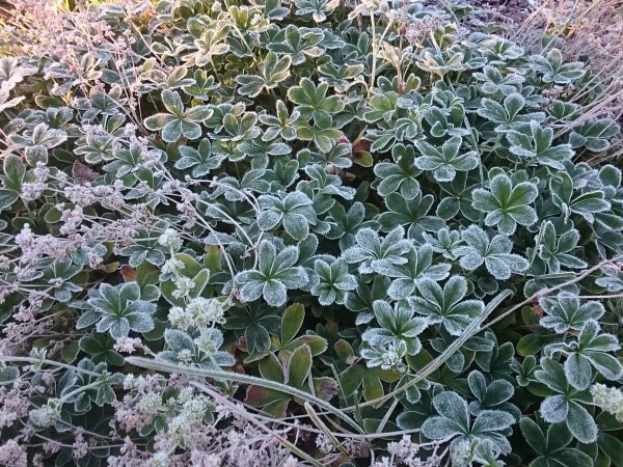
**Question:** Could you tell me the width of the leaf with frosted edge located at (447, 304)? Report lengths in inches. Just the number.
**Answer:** 1.7

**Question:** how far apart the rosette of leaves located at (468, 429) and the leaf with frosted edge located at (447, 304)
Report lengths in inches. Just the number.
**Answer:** 3.2

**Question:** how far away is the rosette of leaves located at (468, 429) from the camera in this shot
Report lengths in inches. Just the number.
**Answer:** 17.6

